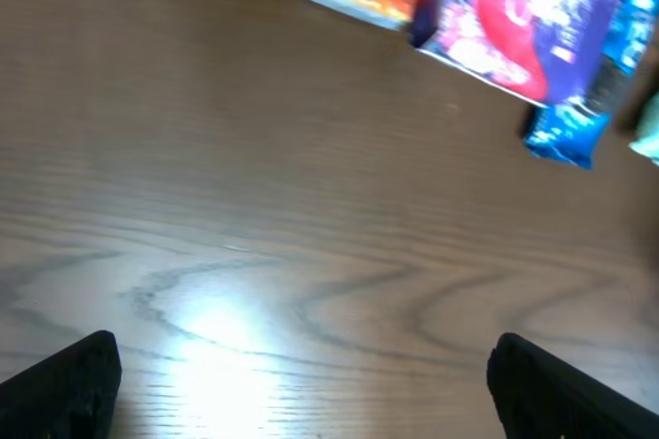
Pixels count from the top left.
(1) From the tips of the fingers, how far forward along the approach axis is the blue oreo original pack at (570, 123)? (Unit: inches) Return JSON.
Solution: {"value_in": 9.3}
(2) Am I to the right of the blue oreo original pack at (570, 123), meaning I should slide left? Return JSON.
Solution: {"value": false}
